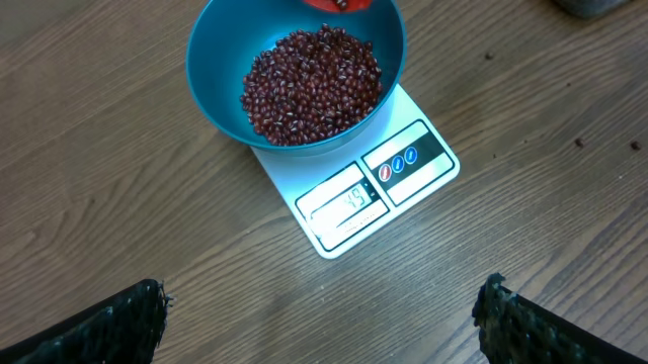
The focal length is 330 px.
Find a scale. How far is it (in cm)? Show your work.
Position in the image: (347, 187)
Endpoints: (289, 206), (426, 117)
Span in pixels = √((426 - 289)² + (206 - 117)²) = 163 px
Real span ≈ 15.2 cm
Depth = focal length · real span / span in pixels = 330 · 15.2 / 163 = 30.8 cm
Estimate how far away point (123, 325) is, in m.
0.077
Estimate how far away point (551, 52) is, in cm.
33.4
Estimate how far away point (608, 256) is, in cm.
27.9
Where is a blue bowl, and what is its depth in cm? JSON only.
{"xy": [239, 26], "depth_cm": 29.3}
